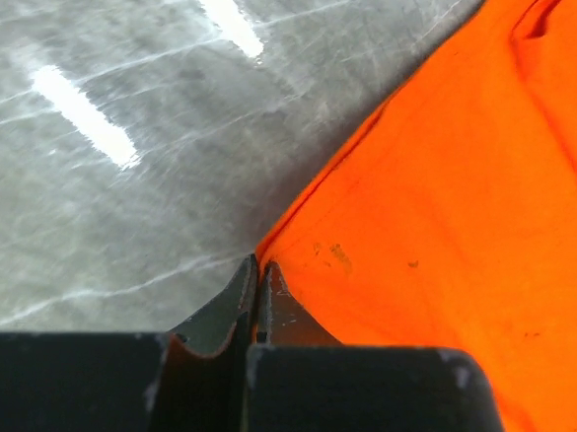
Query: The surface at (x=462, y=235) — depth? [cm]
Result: 21.9 cm, roughly.
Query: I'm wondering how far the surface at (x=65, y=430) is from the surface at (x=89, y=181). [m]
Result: Approximately 0.172 m.
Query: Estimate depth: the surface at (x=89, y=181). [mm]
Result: 179 mm.
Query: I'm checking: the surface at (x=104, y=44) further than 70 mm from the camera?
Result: Yes.
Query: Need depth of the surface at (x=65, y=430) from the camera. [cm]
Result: It's about 2.8 cm away.
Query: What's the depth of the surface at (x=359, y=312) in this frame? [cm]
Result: I'd say 21.7 cm.
